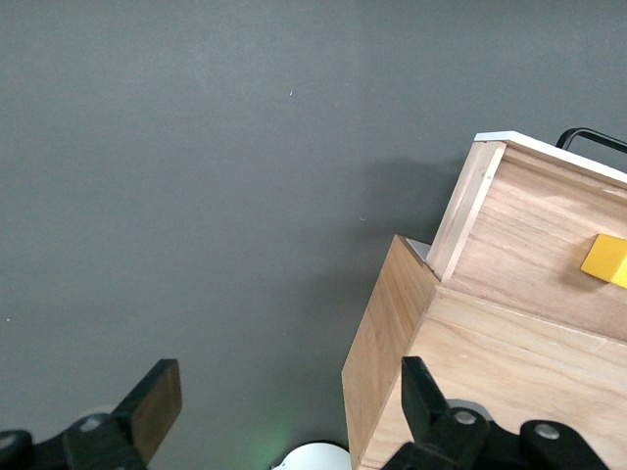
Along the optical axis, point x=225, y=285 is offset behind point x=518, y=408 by 19.0 centimetres.
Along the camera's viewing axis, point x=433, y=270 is 43.4 centimetres out.
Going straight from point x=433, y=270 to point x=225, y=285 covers 32.7 centimetres.
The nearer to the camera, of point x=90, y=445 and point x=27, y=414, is point x=90, y=445.
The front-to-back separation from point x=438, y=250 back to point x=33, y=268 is 15.9 centimetres.
